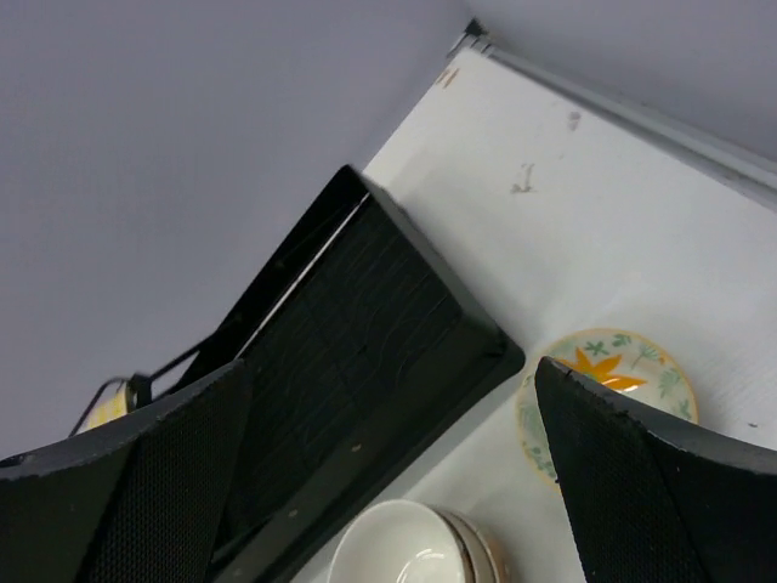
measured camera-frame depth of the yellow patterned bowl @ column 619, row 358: 346mm
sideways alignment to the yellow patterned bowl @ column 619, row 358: right by 163mm
